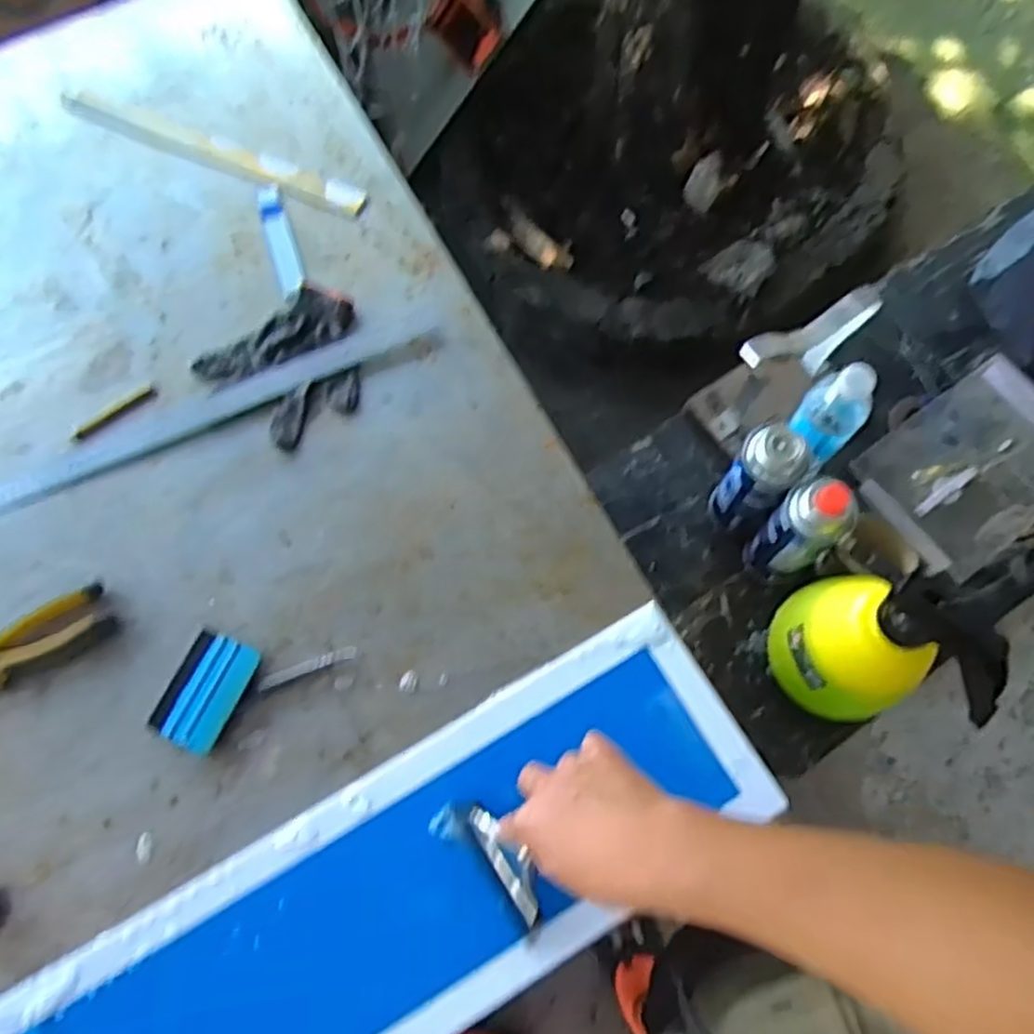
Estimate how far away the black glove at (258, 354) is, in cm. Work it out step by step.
Endpoints: (214, 390), (347, 299)
True size ≈ 16.7 cm
Apparent size = sqrt((347 - 214)^2 + (390 - 299)^2) = 161 px
Focal length ≈ 740 px
Depth = focal length * true size / apparent size = 740 * 16.7 / 161 = 76.8 cm
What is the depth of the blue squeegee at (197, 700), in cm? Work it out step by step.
Endpoints: (236, 639), (173, 745)
True size ≈ 11.1 cm
Apparent size = sqrt((236 - 173)^2 + (745 - 639)^2) = 123 px
Depth = focal length * true size / apparent size = 740 * 11.1 / 123 = 66.8 cm
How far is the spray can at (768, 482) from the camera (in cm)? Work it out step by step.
Endpoints: (714, 519), (799, 435)
True size ≈ 13.1 cm
Apparent size = sqrt((799 - 714)^2 + (519 - 435)^2) = 120 px
Depth = focal length * true size / apparent size = 740 * 13.1 / 120 = 80.8 cm
